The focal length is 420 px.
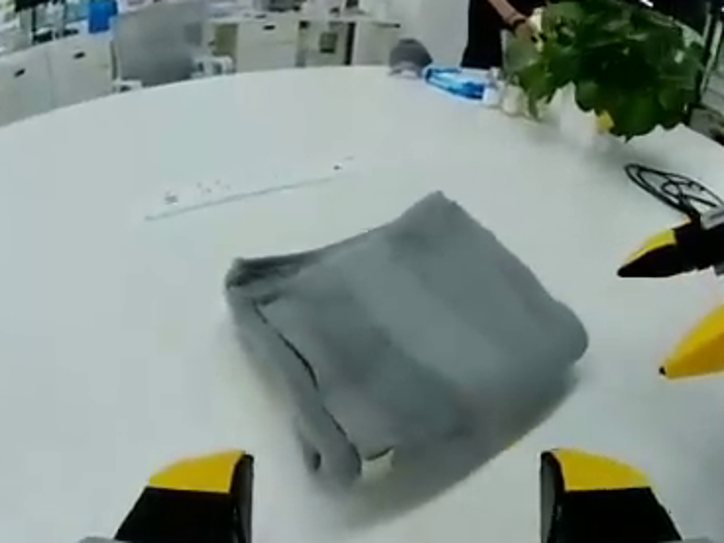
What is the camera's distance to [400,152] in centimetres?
55.8

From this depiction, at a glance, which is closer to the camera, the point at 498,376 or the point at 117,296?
the point at 498,376

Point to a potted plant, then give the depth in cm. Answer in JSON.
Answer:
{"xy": [610, 61], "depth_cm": 56.5}

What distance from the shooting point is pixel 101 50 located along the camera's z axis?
1.83 m

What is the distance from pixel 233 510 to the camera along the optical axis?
0.259 feet

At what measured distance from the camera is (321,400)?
206 millimetres

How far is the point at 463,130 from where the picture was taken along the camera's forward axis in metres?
0.67

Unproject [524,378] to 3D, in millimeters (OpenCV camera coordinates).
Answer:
(95, 64, 230)

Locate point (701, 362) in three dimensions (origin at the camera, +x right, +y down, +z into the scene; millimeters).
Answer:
(157, 44, 145)

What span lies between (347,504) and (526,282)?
192mm

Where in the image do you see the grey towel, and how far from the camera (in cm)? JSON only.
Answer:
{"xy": [404, 341], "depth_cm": 24.0}

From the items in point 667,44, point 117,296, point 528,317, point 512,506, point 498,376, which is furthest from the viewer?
point 667,44

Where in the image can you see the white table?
(40, 301)

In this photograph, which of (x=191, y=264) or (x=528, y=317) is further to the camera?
(x=191, y=264)

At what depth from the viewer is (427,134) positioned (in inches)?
24.83

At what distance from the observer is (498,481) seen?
0.20 metres

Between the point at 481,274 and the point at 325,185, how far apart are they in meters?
0.24

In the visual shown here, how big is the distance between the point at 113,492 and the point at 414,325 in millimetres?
207

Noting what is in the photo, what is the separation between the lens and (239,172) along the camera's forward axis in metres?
0.47

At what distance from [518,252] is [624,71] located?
0.48 m
